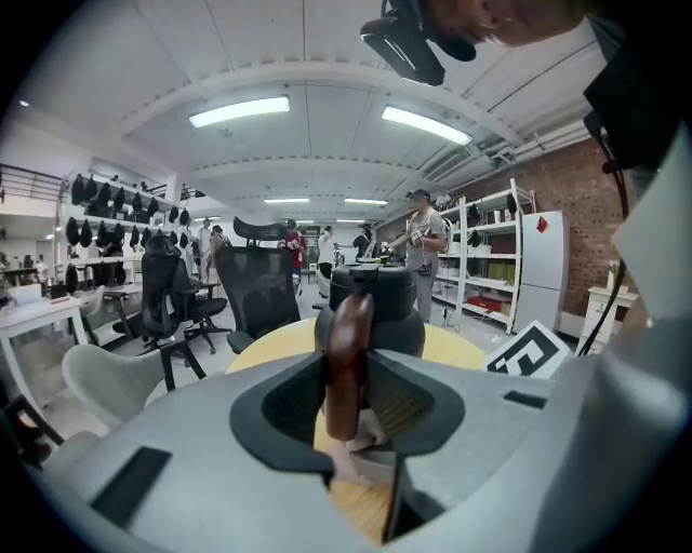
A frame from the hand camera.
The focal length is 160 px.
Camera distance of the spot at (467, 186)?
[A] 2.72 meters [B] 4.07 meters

A

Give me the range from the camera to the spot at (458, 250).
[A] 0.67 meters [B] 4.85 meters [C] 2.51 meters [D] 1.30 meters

C

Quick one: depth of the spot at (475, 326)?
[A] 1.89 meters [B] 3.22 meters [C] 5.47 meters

A

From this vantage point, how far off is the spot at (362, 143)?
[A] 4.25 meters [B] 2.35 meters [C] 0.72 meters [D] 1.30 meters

B

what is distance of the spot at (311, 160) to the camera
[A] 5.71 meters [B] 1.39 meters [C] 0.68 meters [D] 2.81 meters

D

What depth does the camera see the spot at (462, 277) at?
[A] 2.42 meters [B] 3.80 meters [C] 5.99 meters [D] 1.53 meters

A

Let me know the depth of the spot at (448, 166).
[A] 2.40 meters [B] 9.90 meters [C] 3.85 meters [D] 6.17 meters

A

